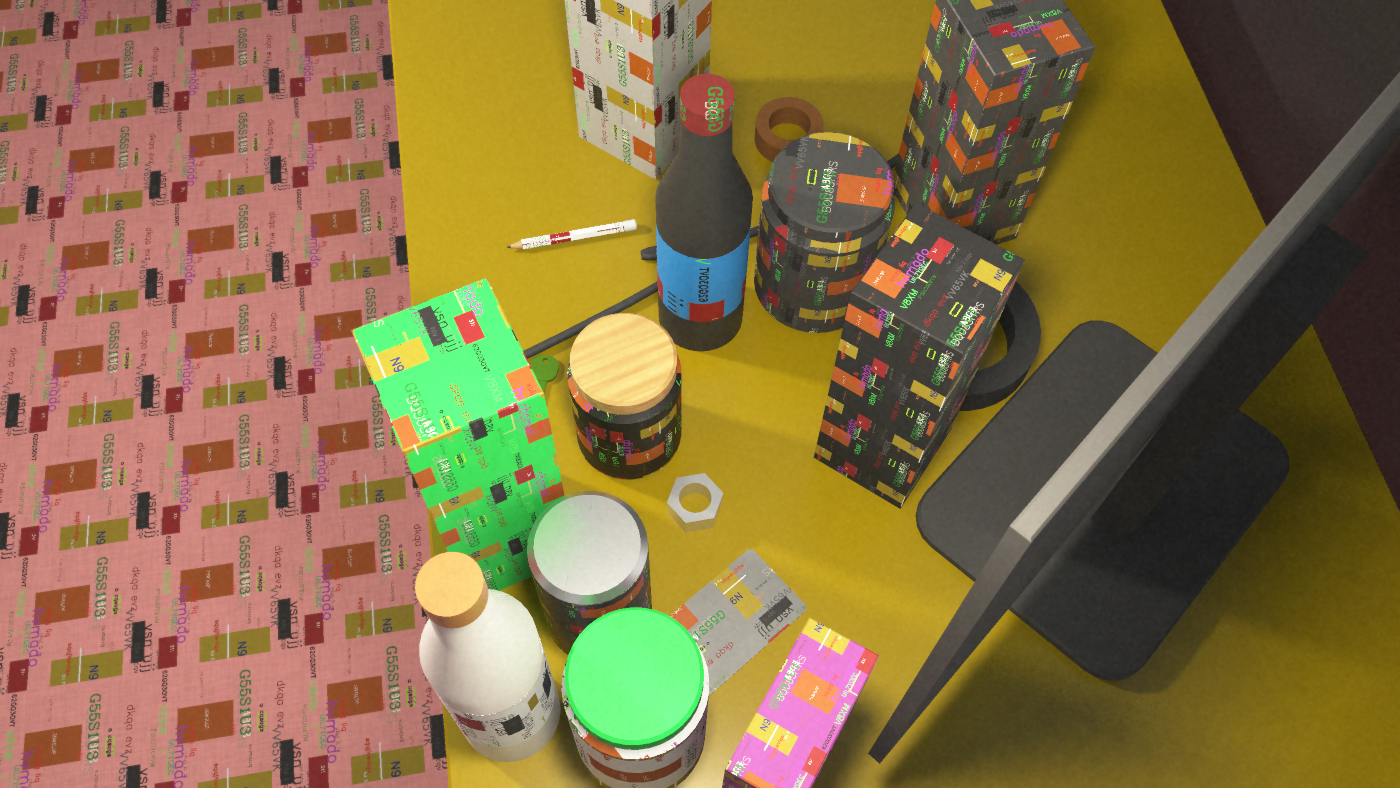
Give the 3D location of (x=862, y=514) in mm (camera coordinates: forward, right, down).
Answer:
(822, 107, 79)

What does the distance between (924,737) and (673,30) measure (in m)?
0.482

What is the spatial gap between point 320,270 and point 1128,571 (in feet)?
5.016

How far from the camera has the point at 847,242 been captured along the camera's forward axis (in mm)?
792

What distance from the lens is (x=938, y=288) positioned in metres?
0.660

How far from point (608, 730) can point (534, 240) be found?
1.339 feet

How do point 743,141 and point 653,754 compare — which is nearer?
point 653,754

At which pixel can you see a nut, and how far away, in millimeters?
[691,487], 819 millimeters

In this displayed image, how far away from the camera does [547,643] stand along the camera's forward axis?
0.779 meters

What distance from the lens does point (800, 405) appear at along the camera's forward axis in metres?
0.860

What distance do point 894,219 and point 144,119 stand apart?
1669mm

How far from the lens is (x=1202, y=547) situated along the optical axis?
80.5 cm

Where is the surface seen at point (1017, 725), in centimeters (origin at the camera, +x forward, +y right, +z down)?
(75.9, 19.2, 20.1)

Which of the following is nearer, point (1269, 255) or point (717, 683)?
point (1269, 255)

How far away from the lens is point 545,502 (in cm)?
71.4

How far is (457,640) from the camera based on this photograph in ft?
1.897

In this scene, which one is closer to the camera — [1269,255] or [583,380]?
[1269,255]

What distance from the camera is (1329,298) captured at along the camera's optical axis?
574 mm

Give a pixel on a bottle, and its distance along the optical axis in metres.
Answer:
(485,660), 0.602 metres
